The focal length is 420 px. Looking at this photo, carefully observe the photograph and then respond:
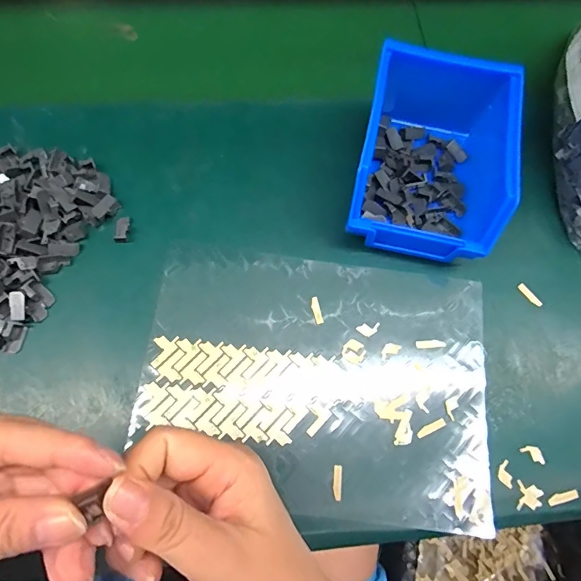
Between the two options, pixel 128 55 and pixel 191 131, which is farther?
pixel 128 55

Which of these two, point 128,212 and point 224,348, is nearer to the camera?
point 224,348

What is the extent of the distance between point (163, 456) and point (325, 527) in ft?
0.505

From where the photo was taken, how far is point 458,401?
12.12 inches

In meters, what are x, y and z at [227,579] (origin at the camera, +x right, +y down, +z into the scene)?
(-0.023, 0.107, 0.156)

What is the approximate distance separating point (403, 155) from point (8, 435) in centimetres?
32.7

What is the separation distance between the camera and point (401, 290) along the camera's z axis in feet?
1.094

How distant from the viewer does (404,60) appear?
1.056 feet

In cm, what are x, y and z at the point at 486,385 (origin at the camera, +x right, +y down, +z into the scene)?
(14.5, 7.0, 31.3)

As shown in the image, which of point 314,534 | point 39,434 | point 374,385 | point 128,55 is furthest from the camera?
point 128,55

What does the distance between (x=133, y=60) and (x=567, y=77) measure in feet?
1.334

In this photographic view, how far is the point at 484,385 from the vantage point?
1.023 feet

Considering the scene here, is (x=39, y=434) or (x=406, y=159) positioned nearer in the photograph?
(x=39, y=434)

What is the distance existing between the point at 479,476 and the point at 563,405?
0.089 m

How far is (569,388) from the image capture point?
1.052 feet

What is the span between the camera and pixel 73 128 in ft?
1.209

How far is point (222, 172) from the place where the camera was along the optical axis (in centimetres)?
35.8

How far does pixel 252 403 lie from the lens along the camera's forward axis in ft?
0.988

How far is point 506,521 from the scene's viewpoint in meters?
0.283

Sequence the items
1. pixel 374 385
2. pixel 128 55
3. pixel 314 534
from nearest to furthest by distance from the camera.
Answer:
pixel 314 534 → pixel 374 385 → pixel 128 55

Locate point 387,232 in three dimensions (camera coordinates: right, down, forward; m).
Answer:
(0.072, -0.043, 0.313)

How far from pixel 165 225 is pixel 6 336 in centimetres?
13.9

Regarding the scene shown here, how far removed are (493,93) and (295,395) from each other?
28.1 cm
